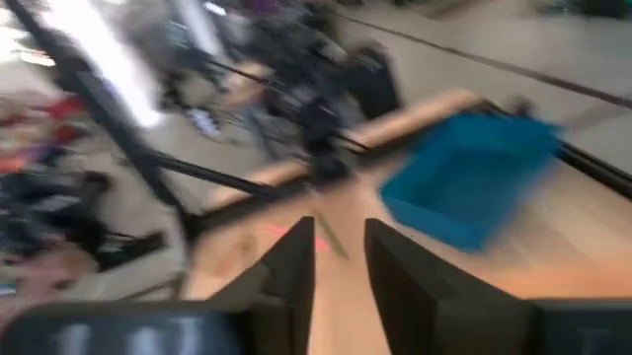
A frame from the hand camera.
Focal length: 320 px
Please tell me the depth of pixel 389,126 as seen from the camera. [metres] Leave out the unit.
0.83
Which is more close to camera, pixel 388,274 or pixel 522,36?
pixel 388,274
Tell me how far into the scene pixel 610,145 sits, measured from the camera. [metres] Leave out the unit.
1.62
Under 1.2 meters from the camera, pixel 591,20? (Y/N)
N
